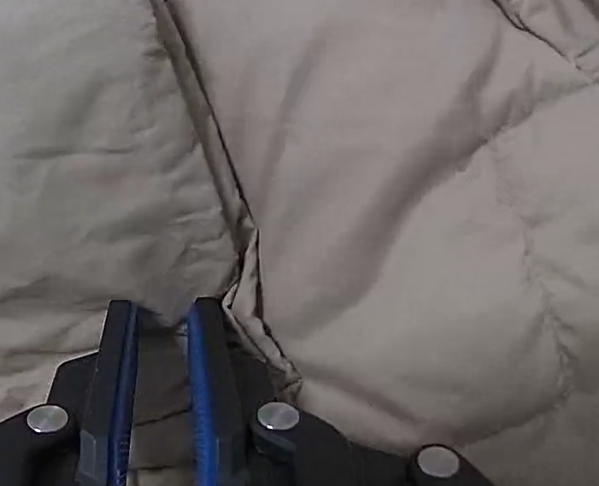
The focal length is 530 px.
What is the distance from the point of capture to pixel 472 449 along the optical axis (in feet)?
0.30

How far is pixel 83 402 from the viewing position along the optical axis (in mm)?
81

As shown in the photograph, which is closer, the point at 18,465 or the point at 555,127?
the point at 18,465

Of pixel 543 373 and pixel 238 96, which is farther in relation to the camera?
pixel 238 96

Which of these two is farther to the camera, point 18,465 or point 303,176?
point 303,176

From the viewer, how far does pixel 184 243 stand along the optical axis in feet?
0.36

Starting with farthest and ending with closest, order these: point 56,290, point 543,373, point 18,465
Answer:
point 56,290 → point 543,373 → point 18,465

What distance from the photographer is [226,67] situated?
0.380 feet

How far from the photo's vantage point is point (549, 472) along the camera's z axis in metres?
0.09

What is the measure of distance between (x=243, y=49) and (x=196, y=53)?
0.01 m

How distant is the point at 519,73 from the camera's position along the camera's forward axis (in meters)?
0.10

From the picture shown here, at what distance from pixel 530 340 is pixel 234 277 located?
63mm

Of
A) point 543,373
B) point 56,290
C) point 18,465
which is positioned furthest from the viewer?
point 56,290

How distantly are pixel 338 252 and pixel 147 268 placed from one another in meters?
0.04

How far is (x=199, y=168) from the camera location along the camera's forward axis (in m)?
0.11

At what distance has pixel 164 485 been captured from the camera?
0.358ft

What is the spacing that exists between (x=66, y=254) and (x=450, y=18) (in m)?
0.10

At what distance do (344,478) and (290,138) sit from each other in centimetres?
6.9

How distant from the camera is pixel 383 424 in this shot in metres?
0.10

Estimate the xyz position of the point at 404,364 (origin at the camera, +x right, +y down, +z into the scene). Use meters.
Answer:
(0.021, 0.023, 0.097)

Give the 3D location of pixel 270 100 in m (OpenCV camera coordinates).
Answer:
(-0.006, -0.031, 0.112)

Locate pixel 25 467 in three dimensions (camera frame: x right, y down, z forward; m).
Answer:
(-0.037, 0.034, 0.063)

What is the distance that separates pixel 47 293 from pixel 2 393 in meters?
0.03
